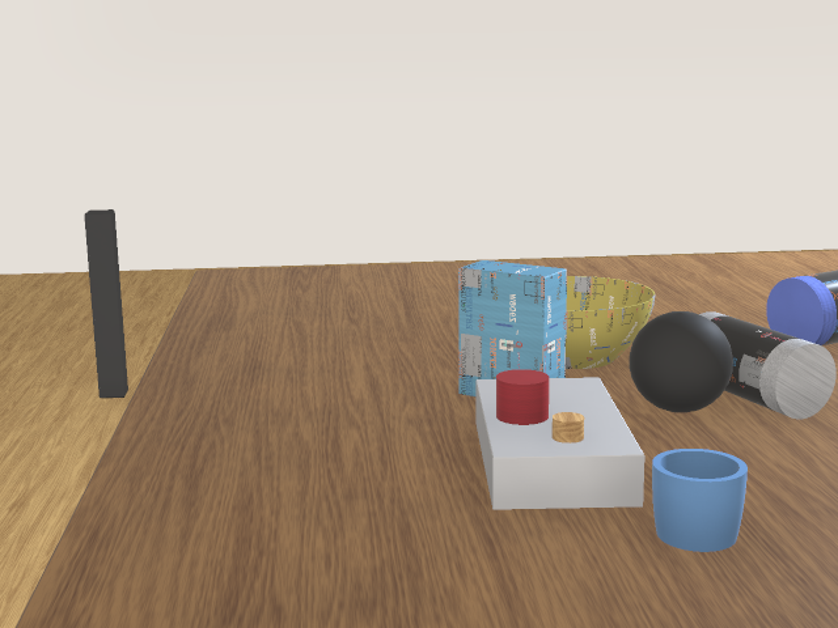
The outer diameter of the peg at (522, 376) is 0.031 metres.
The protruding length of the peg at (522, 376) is 0.024 metres.
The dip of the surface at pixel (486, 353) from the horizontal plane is 90°.
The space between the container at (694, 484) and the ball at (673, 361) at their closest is 0.144 metres.
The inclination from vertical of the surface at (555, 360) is 0°.
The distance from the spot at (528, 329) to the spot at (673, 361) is 0.098 metres.
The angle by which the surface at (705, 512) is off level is 86°.
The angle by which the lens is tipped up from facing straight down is 76°.
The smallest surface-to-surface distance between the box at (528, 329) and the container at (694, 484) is 0.187 metres.
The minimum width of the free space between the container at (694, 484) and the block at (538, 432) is 0.019 metres.
